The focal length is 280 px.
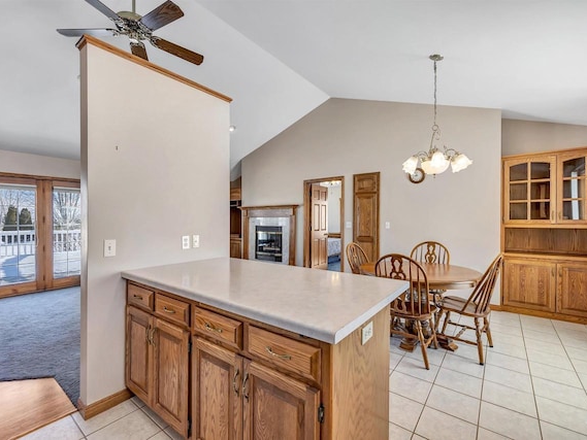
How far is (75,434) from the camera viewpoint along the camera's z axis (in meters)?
1.68

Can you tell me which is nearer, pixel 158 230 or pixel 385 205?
pixel 158 230

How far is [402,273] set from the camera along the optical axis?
8.26 ft

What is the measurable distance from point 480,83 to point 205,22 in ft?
9.70

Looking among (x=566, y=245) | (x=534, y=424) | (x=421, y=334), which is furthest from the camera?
(x=566, y=245)

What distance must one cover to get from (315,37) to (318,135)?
2.74m

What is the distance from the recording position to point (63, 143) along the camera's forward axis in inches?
171

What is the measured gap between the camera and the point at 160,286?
1642 millimetres

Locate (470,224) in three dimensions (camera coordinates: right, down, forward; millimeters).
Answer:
(2506, 57, 3981)

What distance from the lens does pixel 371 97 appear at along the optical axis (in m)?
4.51

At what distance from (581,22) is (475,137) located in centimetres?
217

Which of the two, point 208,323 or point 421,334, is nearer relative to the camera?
point 208,323

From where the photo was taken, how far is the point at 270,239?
639cm

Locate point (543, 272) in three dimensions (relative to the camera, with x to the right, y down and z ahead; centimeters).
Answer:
(314, 66, 354)

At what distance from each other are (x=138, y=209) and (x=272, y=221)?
4.26 metres

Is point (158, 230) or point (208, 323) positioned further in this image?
point (158, 230)

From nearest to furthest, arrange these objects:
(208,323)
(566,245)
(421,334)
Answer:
1. (208,323)
2. (421,334)
3. (566,245)

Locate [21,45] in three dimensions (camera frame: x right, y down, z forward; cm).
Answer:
(-234, -150, 244)

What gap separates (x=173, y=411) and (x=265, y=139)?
5055 millimetres

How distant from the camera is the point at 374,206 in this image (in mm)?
4786

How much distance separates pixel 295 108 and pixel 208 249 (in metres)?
3.59

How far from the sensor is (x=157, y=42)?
210cm

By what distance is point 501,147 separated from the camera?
13.2ft
